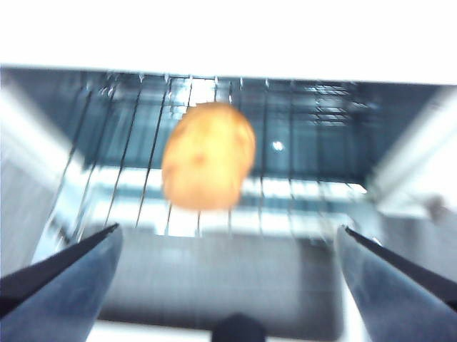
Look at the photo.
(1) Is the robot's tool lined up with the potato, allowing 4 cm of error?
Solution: yes
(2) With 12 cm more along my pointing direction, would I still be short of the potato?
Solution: no
